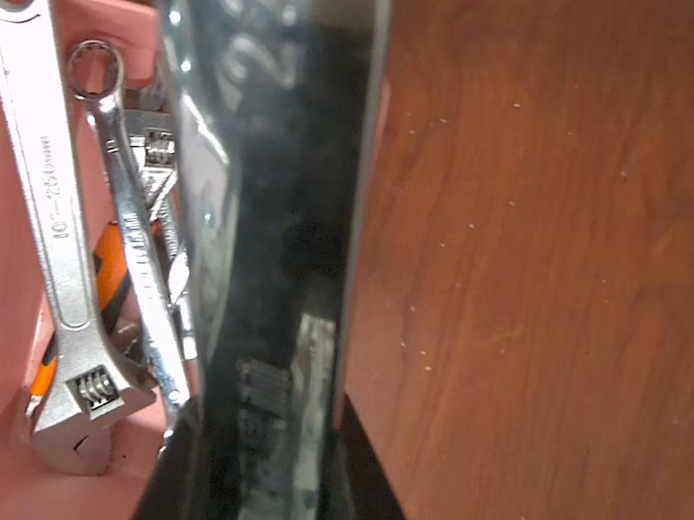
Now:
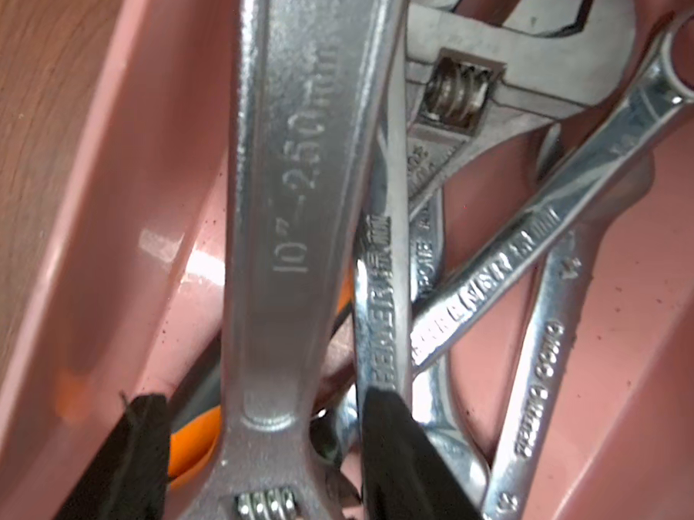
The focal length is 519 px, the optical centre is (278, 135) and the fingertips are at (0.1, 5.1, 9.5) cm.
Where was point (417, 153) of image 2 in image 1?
[149, 181]
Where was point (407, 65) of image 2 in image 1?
[130, 140]
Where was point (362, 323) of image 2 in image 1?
[134, 280]
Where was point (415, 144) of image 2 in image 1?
[148, 176]
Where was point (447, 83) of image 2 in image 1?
[154, 144]
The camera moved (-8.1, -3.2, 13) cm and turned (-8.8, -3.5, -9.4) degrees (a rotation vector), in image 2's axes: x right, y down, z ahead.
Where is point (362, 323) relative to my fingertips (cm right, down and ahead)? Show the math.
Match in image 1: (134, 280)
Lens distortion: small
Corrected for the turn = (134, 280) rotated by (8.8, 3.5, 9.4) degrees = (157, 174)
Disparity in x = 157 − 362 = -205 px
Pixels from centre = 157 − 278 = -121 px
Depth = (focal length × move right − pixels from centre × move ahead) / disparity = (519 × (-8.1) − (-121) × 13) / (-205) = (-4203.9 − (-1573)) / (-205) = -2630.9 / (-205) = 12.8 cm
Right of the camera ≈ 2.1 cm
Down from the camera ≈ 4.3 cm
From the fingertips = (right, down, depth) − fingertips = (2.1, 4.3, 12.8) − (0.1, 5.1, 9.5) = (2.0, -0.8, 3.3) cm
Between the fingers? no
